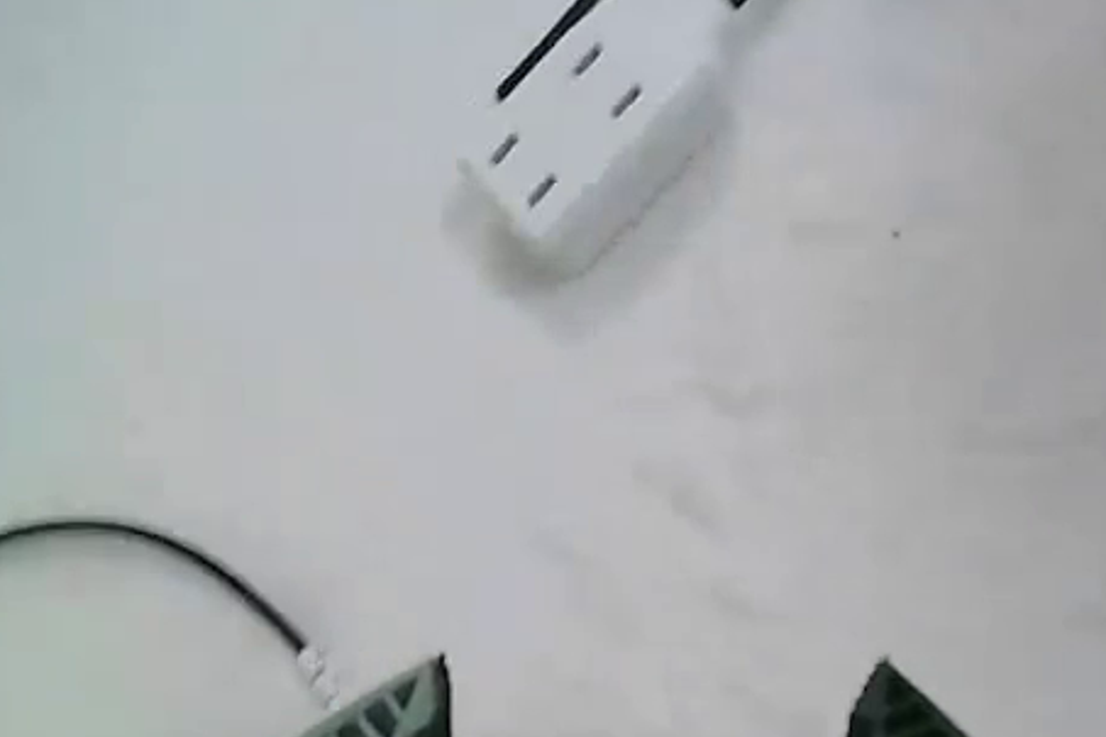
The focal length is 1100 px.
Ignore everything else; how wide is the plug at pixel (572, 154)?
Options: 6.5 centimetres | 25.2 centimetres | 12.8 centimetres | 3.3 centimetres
3.3 centimetres

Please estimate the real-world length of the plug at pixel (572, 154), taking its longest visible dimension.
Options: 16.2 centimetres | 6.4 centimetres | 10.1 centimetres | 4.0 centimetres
6.4 centimetres

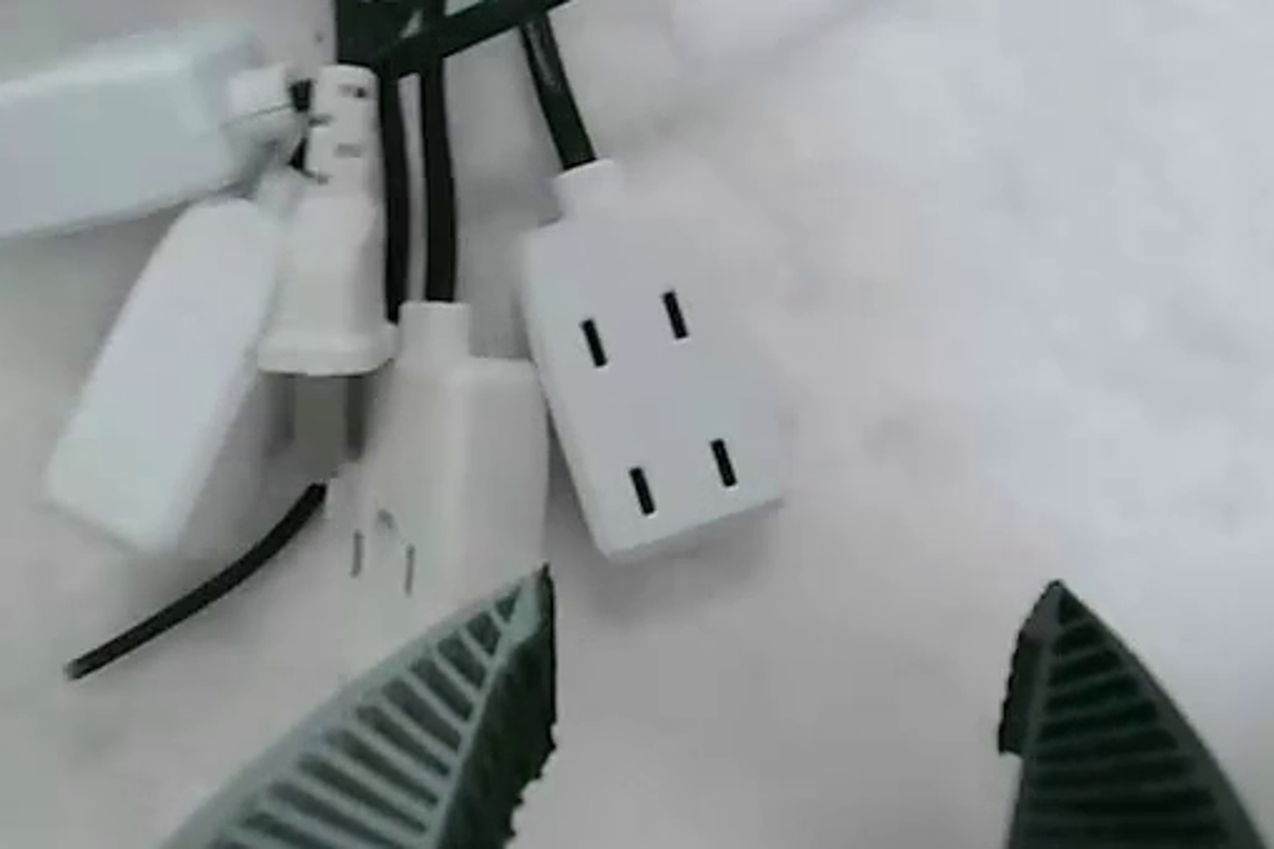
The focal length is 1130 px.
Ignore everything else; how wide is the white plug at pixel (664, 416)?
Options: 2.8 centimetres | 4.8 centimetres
2.8 centimetres

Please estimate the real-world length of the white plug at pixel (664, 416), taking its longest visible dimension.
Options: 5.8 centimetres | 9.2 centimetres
5.8 centimetres

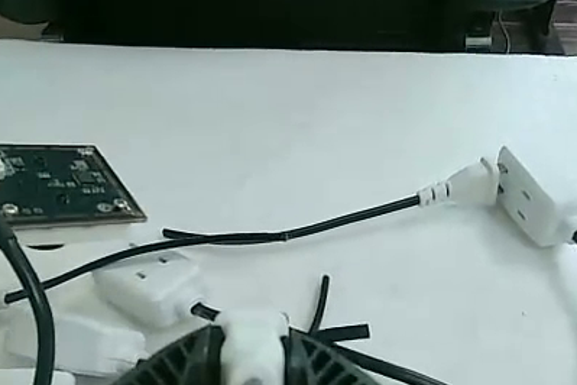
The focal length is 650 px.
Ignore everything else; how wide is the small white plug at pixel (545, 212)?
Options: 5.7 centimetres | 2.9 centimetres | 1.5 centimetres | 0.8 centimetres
2.9 centimetres

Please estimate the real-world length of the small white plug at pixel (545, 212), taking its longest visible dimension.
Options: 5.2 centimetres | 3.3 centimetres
5.2 centimetres

